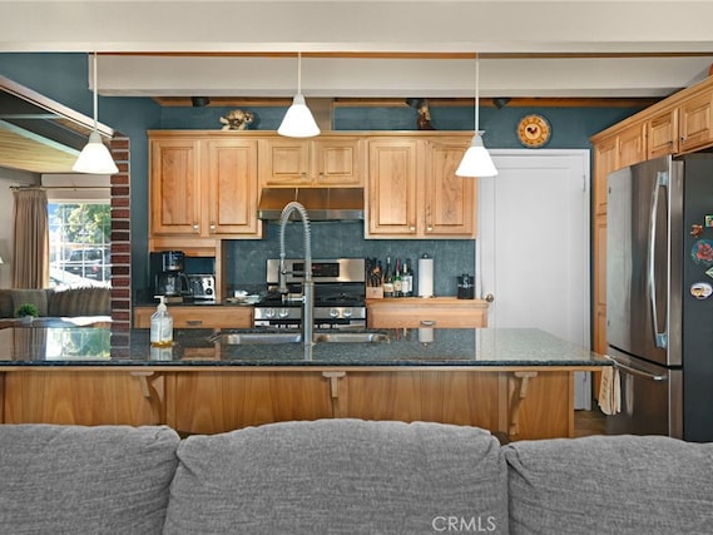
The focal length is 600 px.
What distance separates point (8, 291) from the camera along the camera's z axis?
9.74ft

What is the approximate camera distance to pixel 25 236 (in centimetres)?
316

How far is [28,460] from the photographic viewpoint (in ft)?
4.21

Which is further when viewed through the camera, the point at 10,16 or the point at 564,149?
the point at 564,149

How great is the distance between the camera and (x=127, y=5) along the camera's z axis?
9.57ft

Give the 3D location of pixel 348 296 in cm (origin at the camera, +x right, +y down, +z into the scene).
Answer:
(-6, 24, 494)

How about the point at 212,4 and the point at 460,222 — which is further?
the point at 460,222

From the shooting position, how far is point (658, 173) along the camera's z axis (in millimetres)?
3271

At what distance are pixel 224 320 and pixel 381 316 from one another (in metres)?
1.21

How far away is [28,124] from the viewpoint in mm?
3167

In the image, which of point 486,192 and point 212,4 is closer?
point 212,4

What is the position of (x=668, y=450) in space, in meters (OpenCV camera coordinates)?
(0.66, 0.38, 1.25)

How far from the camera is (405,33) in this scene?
2.89 metres

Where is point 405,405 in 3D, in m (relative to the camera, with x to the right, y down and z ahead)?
(0.20, 0.55, 2.42)

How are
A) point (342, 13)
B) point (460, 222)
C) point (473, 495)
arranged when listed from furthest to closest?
point (460, 222), point (342, 13), point (473, 495)

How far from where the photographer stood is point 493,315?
511cm

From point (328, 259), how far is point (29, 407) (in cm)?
298

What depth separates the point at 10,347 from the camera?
2.50m

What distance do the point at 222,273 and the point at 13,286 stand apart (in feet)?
6.77

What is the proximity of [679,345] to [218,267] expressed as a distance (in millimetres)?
3376

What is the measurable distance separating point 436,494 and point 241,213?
392cm

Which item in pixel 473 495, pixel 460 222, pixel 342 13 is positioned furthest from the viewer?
pixel 460 222

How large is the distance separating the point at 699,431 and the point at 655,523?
2.45 m
